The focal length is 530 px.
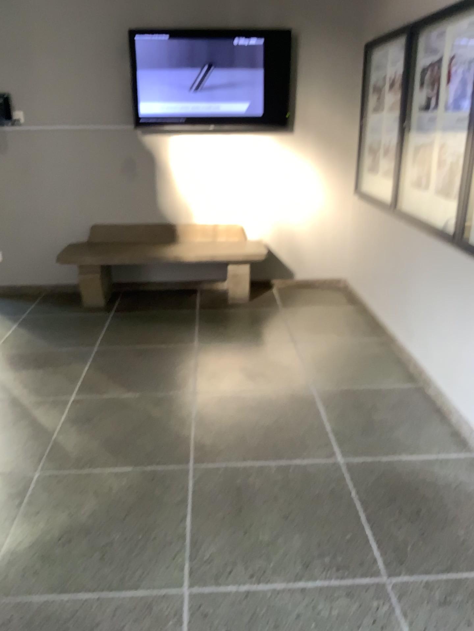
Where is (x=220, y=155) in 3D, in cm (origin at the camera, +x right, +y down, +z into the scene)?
(-16, -135, 453)

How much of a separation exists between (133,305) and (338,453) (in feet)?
8.17

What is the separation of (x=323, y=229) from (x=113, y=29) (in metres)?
2.36

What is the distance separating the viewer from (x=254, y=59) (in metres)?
4.20

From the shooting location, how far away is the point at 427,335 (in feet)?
10.1

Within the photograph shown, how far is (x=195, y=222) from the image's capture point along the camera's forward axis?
4.71 metres

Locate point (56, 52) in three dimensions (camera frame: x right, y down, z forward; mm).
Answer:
(-1423, -2059, 4172)

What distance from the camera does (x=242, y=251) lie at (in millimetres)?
4422

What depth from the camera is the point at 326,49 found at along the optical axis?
4.27 metres

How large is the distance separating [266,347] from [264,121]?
1.94 meters

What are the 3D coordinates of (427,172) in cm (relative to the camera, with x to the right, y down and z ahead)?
(107, -80, 300)

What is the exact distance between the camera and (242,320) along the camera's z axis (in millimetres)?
4137

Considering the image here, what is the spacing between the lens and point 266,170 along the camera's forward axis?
4590 mm

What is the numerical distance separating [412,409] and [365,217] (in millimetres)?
1859

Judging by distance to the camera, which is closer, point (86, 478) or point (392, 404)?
point (86, 478)

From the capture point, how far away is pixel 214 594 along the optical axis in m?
1.79

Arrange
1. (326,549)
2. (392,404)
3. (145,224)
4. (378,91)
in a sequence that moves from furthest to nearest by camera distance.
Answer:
(145,224), (378,91), (392,404), (326,549)

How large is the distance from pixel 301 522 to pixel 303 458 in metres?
0.42

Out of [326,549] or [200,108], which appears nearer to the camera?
[326,549]

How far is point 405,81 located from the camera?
324cm

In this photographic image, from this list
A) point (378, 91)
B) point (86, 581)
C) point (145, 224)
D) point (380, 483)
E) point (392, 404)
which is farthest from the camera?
point (145, 224)

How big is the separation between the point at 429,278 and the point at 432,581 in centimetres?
169

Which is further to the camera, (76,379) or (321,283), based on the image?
(321,283)
